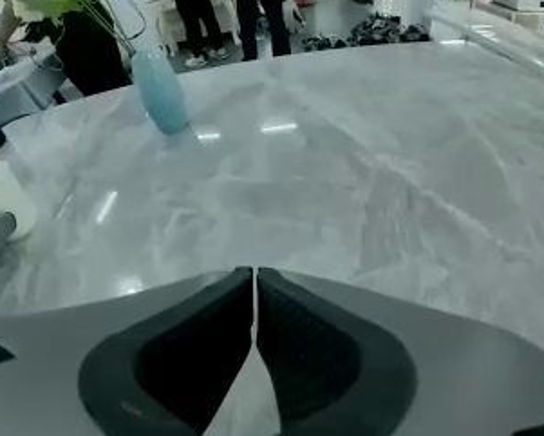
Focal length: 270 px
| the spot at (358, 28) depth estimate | 2126 millimetres |
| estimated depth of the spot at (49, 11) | 193 millimetres |
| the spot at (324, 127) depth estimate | 307 millimetres |
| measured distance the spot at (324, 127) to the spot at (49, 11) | 358 millimetres |
